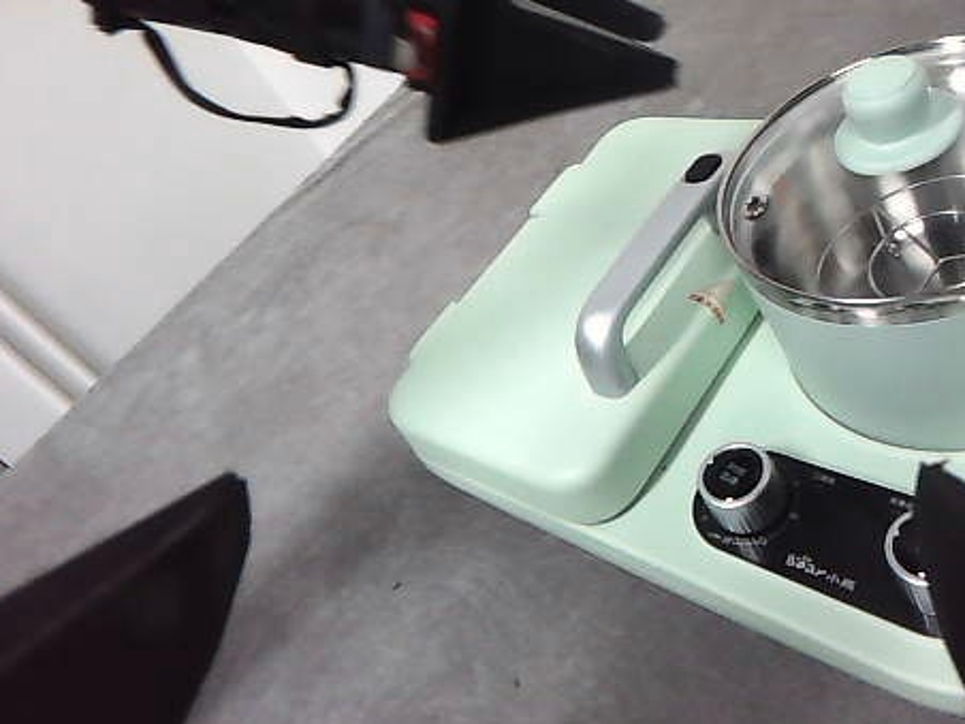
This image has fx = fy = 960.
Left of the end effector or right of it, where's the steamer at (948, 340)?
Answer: right
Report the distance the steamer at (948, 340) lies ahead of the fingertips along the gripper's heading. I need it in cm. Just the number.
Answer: 20.2
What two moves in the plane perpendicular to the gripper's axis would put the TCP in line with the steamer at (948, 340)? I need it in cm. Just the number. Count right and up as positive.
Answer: [12.9, -7.3]
